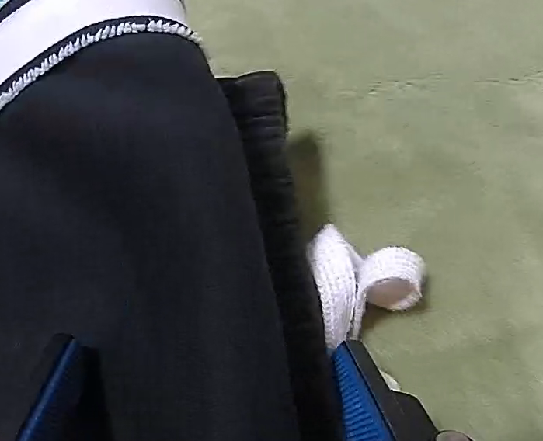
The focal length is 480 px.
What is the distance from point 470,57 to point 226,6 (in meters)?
0.168

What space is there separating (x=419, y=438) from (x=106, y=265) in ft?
0.291

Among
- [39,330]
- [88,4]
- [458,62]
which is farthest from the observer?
[458,62]

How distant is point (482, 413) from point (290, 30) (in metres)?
0.203

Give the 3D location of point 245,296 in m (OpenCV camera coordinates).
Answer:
(-0.006, 0.017, 0.107)

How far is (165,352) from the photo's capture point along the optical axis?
106mm

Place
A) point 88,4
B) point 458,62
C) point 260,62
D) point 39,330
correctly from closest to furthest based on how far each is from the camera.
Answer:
point 39,330, point 88,4, point 458,62, point 260,62

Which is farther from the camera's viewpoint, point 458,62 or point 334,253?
point 458,62

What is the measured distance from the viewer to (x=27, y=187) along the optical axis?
5.64 inches

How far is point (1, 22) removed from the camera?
0.164 m

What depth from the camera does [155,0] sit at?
0.509 ft

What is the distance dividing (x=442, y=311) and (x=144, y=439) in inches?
3.40

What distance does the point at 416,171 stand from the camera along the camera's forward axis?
160mm

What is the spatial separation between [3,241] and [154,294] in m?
0.068

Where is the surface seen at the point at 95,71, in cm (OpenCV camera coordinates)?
(-5.6, -4.9, 14.3)

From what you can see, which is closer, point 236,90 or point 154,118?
point 154,118

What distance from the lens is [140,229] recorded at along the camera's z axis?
4.76 inches

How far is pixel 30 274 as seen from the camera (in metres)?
0.134

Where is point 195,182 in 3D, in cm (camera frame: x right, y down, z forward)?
(-1.9, -1.0, 11.9)

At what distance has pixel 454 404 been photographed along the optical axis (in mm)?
114

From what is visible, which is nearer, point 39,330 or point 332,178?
point 39,330

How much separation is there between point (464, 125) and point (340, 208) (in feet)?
0.182

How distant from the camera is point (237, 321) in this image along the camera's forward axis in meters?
0.104
